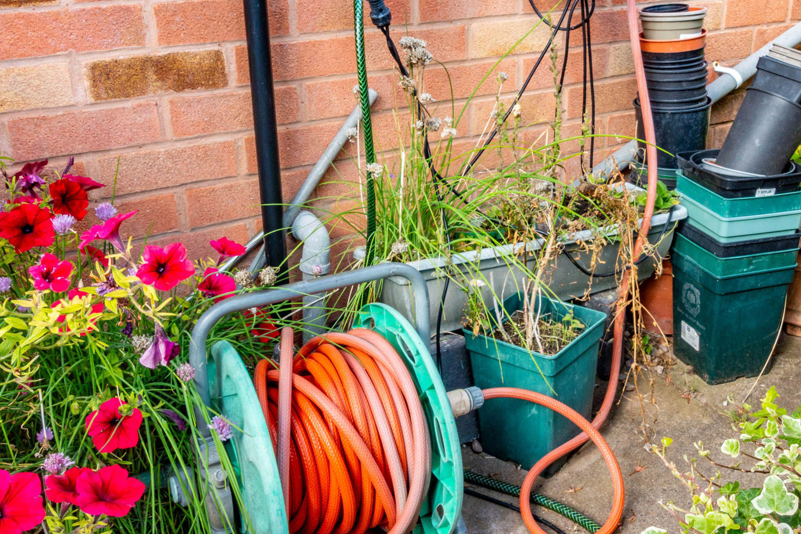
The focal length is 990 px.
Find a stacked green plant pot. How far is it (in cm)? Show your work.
Position in the image: (732, 268)
Edges: (714, 152), (722, 381)
Span in pixels = √((722 - 714)² + (381 - 152)²) = 229 px
Actual span ≈ 37.8 cm
Distance = focal length · actual span / span in pixels = 990 · 37.8 / 229 = 163.4 cm
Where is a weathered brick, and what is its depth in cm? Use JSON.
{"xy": [64, 31], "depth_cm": 138.8}
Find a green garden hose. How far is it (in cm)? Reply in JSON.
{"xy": [363, 111], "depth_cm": 139.6}
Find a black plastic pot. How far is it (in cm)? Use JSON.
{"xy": [739, 183], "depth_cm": 156.1}
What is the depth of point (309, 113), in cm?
158.4
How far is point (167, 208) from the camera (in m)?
1.522
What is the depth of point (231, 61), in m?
1.505
